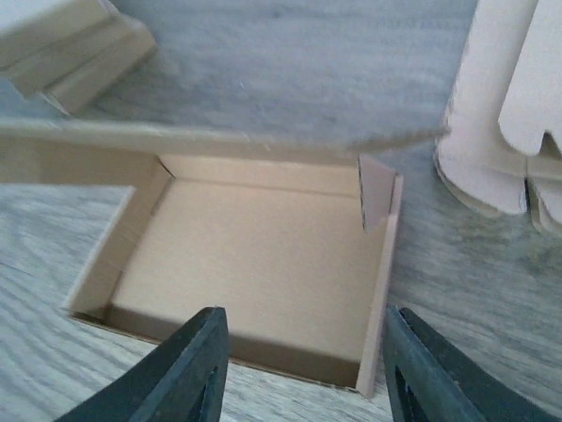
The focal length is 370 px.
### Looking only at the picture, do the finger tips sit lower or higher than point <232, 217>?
lower

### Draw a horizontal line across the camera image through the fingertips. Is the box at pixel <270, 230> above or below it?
above

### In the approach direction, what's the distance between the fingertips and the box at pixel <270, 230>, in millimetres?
167

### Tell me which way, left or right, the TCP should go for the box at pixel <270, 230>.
left

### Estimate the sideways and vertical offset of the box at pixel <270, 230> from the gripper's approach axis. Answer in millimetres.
25 to the left, 68 down

